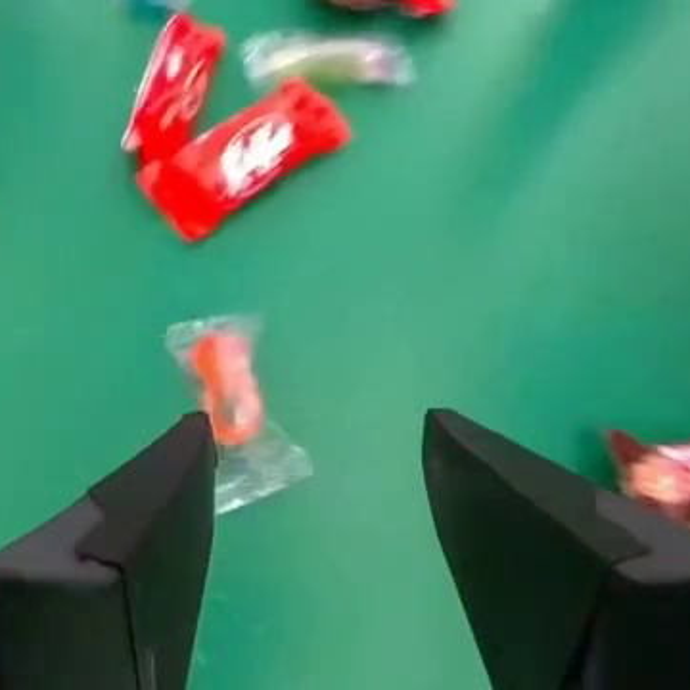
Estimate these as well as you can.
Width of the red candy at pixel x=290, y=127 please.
approximately 34 millimeters
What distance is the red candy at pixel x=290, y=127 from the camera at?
approximately 278 millimeters
